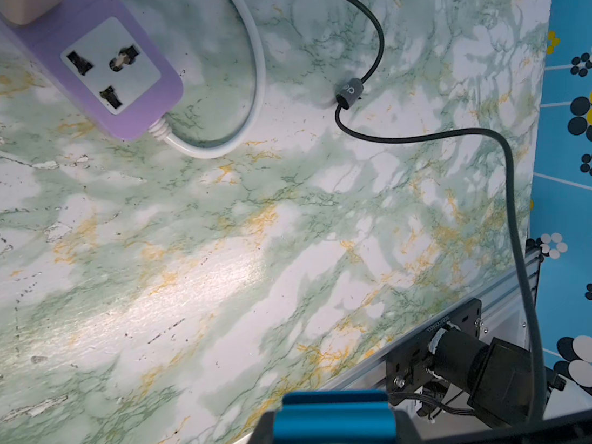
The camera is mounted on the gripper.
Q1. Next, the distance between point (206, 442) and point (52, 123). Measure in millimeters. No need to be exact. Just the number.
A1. 251

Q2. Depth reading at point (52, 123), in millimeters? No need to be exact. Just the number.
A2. 216

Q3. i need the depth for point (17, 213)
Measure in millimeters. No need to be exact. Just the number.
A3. 214

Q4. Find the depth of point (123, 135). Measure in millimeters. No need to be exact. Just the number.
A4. 212

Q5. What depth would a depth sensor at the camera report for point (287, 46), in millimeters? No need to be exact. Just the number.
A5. 288

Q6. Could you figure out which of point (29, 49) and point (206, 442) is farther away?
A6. point (206, 442)

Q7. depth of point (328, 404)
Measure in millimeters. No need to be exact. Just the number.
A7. 87

